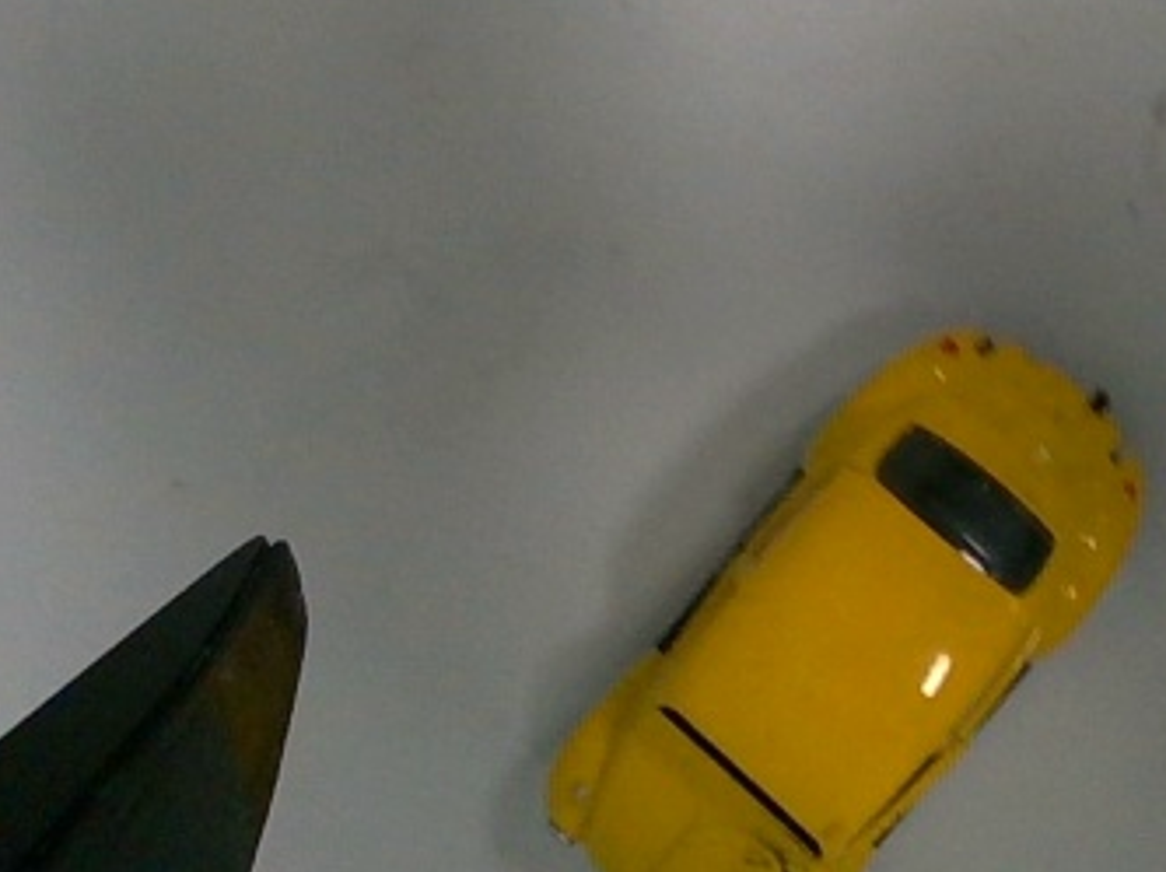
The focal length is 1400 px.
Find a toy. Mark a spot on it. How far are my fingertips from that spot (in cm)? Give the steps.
Where the fingertips would meet: pixel (839, 549), depth ≈ 10.2 cm
Toy: pixel (856, 660), depth ≈ 18.0 cm
Forward = object depth − fingertip depth = 18.0 − 10.2 = 7.8 cm
Right of the fingertips ≈ 0.9 cm
Down from the fingertips ≈ 3.1 cm
Total distance = √(forward² + right² + down²) = √(7.8² + 0.9² + 3.1²) = 8.4 cm
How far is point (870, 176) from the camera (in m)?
0.22
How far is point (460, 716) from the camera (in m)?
0.24
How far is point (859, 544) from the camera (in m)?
0.18
